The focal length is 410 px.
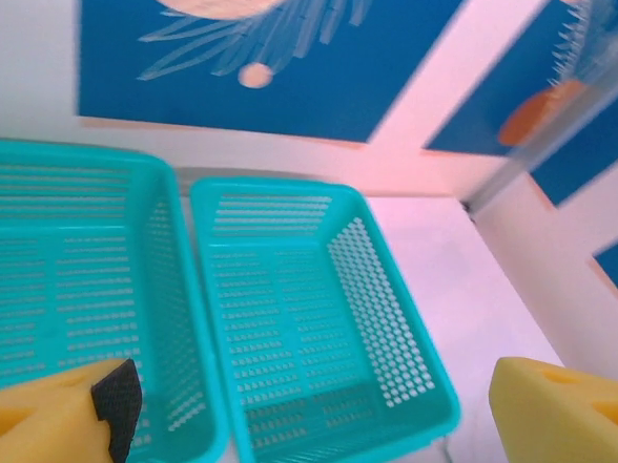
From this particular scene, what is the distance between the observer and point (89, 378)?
0.268 feet

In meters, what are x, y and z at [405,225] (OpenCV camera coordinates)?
(0.184, -0.012, 0.791)

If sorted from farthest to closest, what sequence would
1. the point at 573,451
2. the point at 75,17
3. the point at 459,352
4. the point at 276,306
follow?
the point at 459,352
the point at 276,306
the point at 75,17
the point at 573,451

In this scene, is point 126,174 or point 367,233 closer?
point 126,174

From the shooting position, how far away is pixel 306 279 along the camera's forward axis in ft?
2.004

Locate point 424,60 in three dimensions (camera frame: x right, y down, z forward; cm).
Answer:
(15.7, -23.4, 56.0)

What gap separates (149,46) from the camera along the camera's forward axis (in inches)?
16.49

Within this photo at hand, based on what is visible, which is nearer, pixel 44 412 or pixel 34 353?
pixel 44 412

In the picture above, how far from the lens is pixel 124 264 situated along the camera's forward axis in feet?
1.662

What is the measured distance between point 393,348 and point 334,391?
0.304ft

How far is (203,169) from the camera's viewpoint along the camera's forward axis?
59.4cm

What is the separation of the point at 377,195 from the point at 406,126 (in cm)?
18.0

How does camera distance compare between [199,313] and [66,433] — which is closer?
[66,433]

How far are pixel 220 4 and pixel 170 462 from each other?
1.389 ft

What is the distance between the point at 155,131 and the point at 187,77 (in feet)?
0.289

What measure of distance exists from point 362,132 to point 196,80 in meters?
0.274

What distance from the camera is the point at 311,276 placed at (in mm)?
617

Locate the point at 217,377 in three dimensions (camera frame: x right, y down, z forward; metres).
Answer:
(-0.083, 0.133, 0.376)

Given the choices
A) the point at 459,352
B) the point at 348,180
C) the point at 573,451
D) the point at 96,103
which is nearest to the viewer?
the point at 573,451

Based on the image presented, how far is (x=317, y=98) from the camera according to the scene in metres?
0.554

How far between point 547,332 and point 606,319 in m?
0.117

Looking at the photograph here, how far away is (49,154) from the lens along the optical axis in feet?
1.441

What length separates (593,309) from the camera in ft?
2.517
